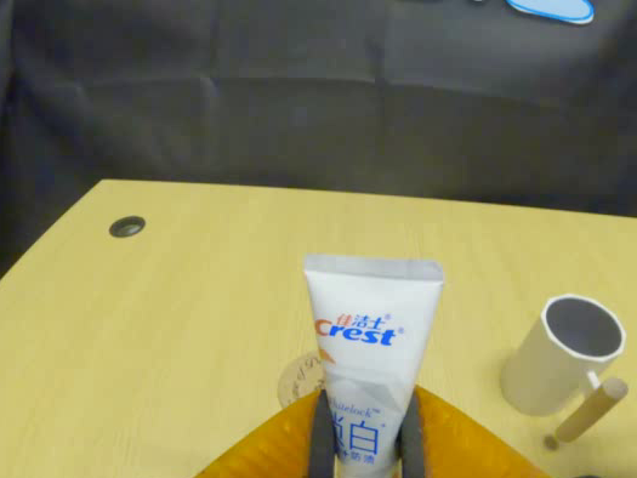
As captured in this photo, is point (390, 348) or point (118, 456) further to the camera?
point (118, 456)

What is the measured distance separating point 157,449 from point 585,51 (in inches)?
36.53

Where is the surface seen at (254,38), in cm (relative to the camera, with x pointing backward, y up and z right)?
(-63.4, 42.4, -13.2)

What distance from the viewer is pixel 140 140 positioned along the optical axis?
2.554 feet

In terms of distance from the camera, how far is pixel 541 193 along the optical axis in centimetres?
72.6

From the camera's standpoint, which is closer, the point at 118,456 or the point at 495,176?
the point at 118,456

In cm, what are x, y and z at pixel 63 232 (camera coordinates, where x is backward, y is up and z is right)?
(-53.0, 1.0, -41.4)

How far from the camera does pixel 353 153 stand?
0.74 meters

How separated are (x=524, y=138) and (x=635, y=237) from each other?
1.041 feet

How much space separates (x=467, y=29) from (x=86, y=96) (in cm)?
82.4

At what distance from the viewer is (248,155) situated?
0.77m

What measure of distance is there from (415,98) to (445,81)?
0.227ft

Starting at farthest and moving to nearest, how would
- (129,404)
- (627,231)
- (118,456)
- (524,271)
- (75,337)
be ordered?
(627,231) > (524,271) > (75,337) > (129,404) > (118,456)

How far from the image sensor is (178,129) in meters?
0.76

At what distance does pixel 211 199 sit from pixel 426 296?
58.8 centimetres

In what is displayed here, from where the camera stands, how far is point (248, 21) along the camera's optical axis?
0.61 metres

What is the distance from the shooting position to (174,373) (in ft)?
1.08

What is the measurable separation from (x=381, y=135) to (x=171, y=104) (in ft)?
1.44

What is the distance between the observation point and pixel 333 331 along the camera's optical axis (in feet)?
0.34

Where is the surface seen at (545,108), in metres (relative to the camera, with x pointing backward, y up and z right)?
(-0.622, 0.291, 0.434)

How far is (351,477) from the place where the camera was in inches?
4.55

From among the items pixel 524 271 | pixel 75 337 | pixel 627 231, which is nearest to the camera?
pixel 75 337

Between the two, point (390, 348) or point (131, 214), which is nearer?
point (390, 348)
